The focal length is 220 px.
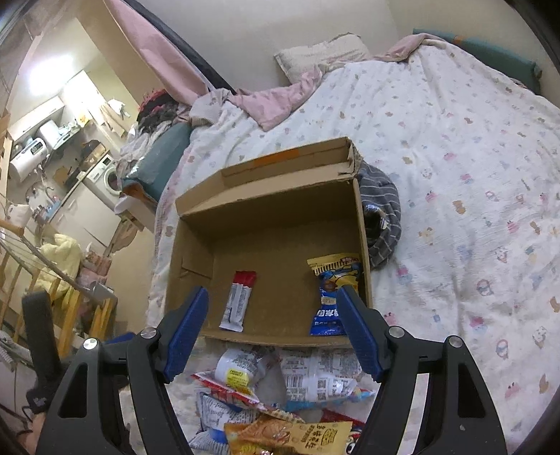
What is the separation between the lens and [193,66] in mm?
864

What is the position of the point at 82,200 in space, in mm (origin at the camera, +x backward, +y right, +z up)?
(-1778, -2265, 322)

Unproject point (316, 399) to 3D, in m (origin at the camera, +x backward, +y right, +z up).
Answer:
(-0.176, 0.039, -0.178)

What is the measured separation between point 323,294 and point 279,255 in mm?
112

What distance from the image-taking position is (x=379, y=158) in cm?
42.4

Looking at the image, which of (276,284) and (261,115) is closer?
(276,284)

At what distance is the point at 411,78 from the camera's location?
2.046ft

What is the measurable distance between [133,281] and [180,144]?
1.273 m

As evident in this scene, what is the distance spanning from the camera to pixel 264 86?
4.511 ft

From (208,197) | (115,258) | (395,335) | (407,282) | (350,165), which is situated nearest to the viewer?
(395,335)

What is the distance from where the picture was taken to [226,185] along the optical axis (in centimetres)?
49.2

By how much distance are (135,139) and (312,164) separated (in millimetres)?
910

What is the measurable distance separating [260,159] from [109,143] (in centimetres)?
297.2

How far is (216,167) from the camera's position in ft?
2.035

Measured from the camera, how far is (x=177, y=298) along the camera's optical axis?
306 millimetres

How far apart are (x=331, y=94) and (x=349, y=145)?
458 mm

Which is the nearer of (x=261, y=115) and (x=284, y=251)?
(x=284, y=251)

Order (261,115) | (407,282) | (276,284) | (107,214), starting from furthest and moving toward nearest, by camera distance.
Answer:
(107,214) > (261,115) > (276,284) > (407,282)

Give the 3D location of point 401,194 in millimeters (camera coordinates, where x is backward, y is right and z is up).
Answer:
(-344, 213, 58)

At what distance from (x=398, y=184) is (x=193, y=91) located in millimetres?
1050

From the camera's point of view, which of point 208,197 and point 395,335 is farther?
point 208,197

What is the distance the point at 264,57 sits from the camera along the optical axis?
48.27 inches

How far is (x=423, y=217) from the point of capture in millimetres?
298
